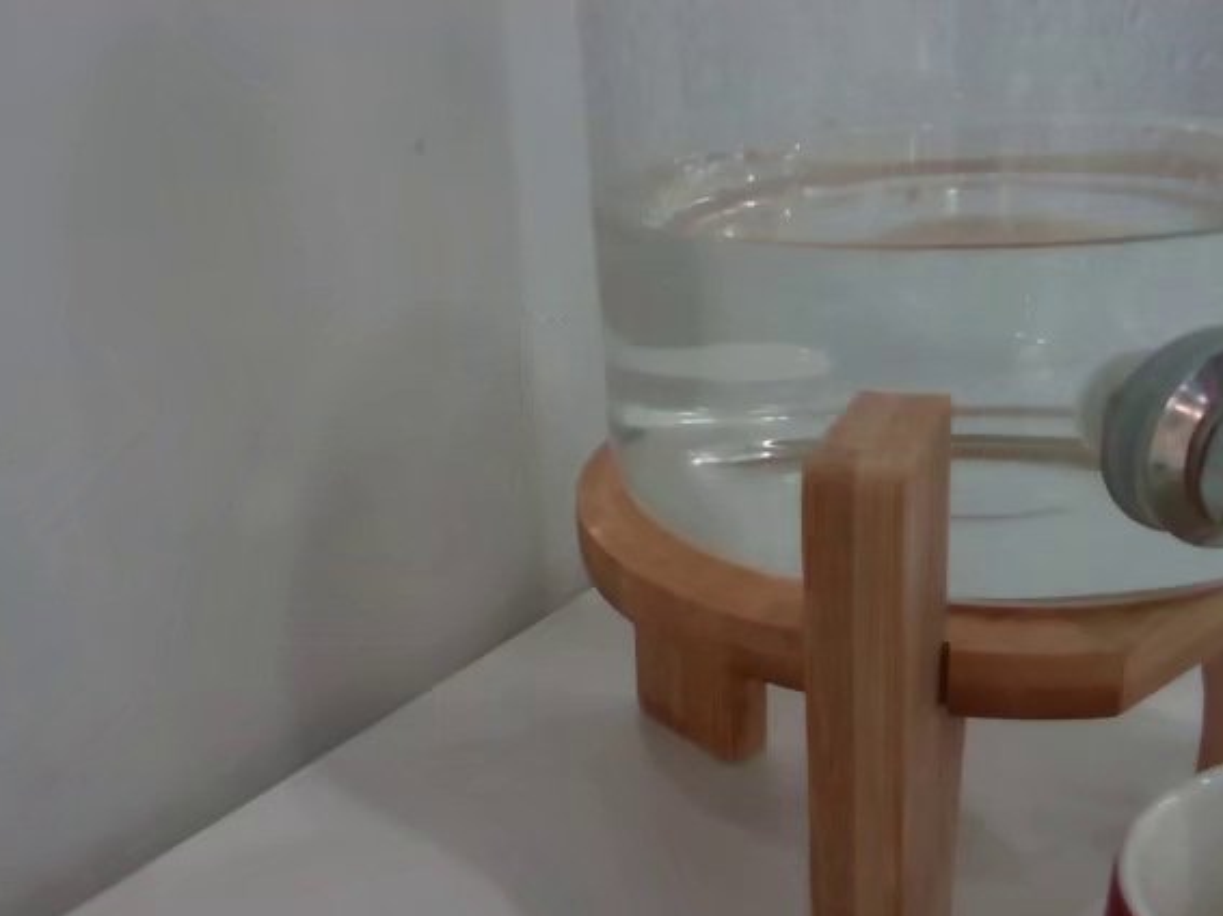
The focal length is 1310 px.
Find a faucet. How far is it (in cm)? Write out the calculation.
Pixel: (1187, 433)
Endpoints: (1179, 338), (1179, 539)
Size in the image = 539 - 338 = 201 px
Physical size: about 3.0 cm
Distance from the camera = focal length * physical size / size in the image = 1310 * 3.0 / 201 = 19.6 cm
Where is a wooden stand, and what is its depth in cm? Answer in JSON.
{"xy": [878, 716], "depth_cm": 19.0}
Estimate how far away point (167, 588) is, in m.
0.337
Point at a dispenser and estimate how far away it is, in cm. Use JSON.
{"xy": [917, 325], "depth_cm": 21.1}
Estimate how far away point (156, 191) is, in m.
0.308
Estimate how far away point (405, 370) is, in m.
0.380
